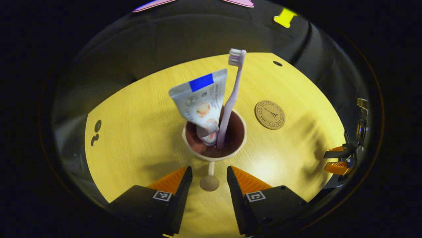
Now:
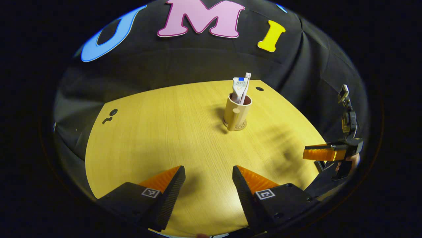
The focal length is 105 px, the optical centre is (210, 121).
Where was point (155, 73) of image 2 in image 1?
[136, 57]
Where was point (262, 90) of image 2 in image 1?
[281, 65]
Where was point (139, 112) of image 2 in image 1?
[129, 118]
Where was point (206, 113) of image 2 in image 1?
hidden
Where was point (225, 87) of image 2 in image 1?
hidden
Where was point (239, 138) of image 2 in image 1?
[278, 140]
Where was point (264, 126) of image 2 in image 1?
[297, 116]
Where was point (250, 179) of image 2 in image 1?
on the gripper
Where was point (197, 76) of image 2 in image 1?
[200, 50]
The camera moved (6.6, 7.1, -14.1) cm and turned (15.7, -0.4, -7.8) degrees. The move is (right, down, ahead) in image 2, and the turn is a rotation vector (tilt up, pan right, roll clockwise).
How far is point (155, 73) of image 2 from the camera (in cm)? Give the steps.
Match in image 1: (136, 57)
Lens distortion: too large to triangulate
Depth ≈ 40.3 cm
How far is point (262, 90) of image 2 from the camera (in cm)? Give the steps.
Match in image 1: (281, 65)
Lens distortion: too large to triangulate
Depth ≈ 61.7 cm
